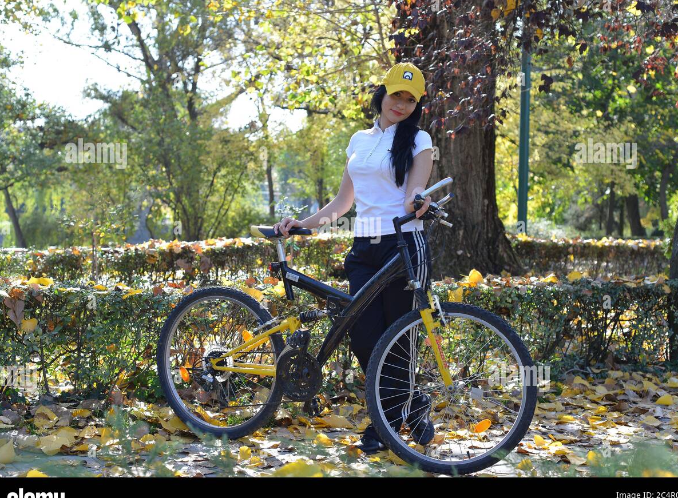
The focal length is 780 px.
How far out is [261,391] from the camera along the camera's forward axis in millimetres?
4325

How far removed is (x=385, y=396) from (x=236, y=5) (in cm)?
701

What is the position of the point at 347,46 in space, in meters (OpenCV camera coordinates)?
(0.13, -2.98, 11.52)

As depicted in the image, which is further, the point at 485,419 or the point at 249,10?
the point at 249,10

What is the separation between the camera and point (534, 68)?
22.4 metres

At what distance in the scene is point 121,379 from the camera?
5.06 m

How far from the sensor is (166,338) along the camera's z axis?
4.46 m

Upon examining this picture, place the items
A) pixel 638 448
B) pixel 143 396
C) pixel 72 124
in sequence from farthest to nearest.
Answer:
pixel 72 124 → pixel 143 396 → pixel 638 448

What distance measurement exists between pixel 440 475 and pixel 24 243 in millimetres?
32128

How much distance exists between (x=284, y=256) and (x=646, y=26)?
4568mm

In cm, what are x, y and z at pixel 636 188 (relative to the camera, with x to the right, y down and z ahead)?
(1225, -250, 3216)

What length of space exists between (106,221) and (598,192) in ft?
90.0

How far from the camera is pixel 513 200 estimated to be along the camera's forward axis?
3597 cm

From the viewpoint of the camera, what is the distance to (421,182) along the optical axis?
397cm

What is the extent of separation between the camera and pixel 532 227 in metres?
39.2

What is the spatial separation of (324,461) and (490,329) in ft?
3.37

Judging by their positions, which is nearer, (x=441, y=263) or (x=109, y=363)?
(x=109, y=363)

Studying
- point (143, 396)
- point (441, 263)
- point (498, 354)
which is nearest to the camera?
point (498, 354)

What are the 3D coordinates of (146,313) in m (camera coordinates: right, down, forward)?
(-1.24, 0.42, 5.06)

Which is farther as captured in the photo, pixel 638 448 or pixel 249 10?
pixel 249 10

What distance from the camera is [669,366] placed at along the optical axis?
250 inches

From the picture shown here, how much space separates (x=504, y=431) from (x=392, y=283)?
3.08 feet

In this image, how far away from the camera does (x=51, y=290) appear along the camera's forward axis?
198 inches
